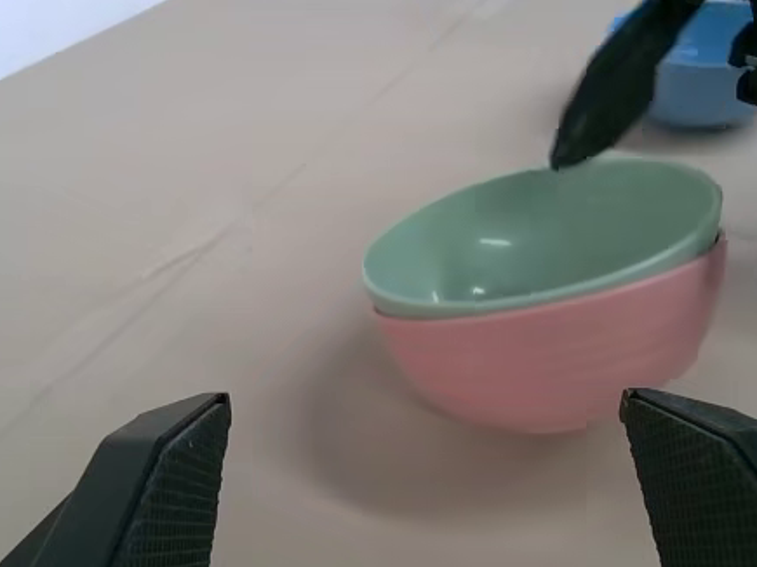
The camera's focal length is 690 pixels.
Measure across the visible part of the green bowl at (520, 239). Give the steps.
Physical span ≈ 12.4 cm
Edge pixels: (365, 265), (720, 206)
Span in the image = √((720 - 365)² + (265 - 206)²) = 360 px
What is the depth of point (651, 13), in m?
0.250
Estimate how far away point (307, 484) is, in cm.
26.2
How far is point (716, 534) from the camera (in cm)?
7.6
